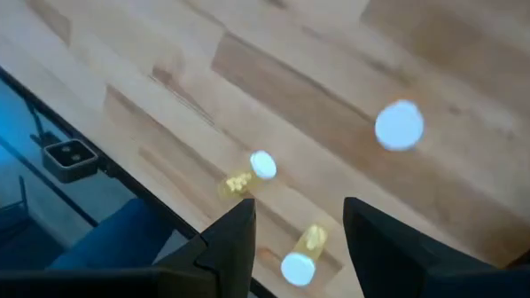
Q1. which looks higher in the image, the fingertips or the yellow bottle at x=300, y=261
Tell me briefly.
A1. In the image, the fingertips appear higher than the yellow bottle at x=300, y=261.

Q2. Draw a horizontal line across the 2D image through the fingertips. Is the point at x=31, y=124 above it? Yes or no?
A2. Yes.

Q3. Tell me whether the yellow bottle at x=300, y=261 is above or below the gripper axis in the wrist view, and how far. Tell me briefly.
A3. Nudge it 0.103 m down.

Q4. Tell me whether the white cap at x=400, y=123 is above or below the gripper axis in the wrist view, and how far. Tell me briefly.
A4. Nudge it 0.017 m up.

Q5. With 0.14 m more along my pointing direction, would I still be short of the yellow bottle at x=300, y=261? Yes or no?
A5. no

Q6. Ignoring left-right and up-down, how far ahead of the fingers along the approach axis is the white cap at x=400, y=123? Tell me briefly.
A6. Estimated 0.069 m.

